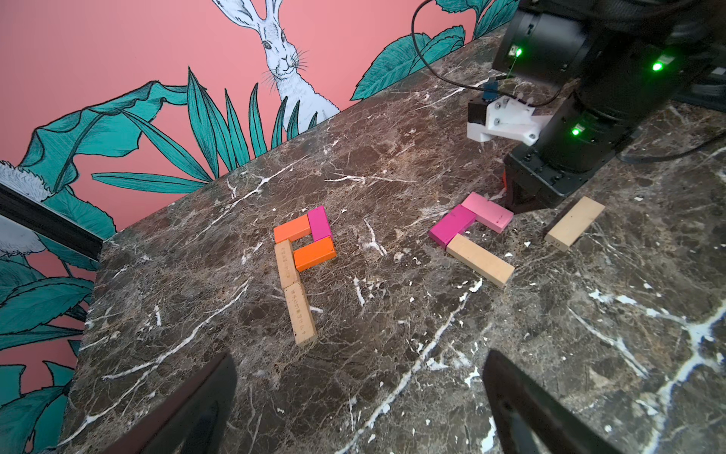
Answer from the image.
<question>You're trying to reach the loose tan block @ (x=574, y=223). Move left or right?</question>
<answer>right</answer>
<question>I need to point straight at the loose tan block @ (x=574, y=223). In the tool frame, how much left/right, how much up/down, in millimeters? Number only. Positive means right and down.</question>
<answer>265, 55</answer>
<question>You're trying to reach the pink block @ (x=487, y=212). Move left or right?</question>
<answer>right</answer>
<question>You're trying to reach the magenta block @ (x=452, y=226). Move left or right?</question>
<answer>right</answer>
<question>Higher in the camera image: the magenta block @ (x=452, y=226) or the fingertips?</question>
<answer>the magenta block @ (x=452, y=226)</answer>
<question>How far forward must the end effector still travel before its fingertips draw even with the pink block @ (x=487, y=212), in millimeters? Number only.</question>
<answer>251</answer>
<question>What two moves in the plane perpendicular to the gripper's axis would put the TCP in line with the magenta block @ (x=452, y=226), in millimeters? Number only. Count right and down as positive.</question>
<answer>130, 75</answer>
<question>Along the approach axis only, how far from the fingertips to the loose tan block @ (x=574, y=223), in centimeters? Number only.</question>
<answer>21.2</answer>
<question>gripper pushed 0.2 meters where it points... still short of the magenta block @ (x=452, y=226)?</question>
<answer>yes</answer>
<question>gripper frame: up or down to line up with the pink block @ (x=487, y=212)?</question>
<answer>down</answer>
